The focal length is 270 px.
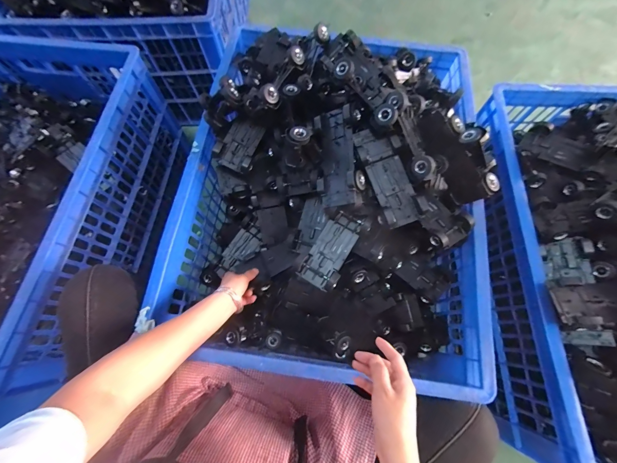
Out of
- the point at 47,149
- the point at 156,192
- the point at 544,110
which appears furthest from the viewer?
the point at 156,192

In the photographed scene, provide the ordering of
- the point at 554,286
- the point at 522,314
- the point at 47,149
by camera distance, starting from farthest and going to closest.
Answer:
the point at 47,149
the point at 522,314
the point at 554,286

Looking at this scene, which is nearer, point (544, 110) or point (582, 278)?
point (582, 278)

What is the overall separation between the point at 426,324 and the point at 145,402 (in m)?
0.546

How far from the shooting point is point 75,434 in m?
0.256

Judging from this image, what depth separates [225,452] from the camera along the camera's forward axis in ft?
1.304

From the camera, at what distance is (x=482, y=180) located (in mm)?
512

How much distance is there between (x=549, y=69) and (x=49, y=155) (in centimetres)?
176.8

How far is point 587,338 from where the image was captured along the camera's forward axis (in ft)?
1.556

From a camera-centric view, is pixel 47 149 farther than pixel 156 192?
No

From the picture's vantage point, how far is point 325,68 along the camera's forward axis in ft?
2.005

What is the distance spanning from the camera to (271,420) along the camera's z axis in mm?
490

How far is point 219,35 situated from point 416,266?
87.7 centimetres

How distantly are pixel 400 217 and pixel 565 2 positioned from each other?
5.492ft

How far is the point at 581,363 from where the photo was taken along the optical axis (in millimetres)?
464

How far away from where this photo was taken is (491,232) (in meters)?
0.663

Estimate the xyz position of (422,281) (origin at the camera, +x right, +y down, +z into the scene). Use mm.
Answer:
(257, 114, 613)

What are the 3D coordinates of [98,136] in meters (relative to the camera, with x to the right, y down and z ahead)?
(-0.470, -0.212, 0.607)

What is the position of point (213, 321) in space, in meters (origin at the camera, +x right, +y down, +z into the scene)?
(-0.163, 0.155, 0.468)

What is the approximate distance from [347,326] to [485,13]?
1.609 m

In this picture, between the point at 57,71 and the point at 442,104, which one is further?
the point at 57,71

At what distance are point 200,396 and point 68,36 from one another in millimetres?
968

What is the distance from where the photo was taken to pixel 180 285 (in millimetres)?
556
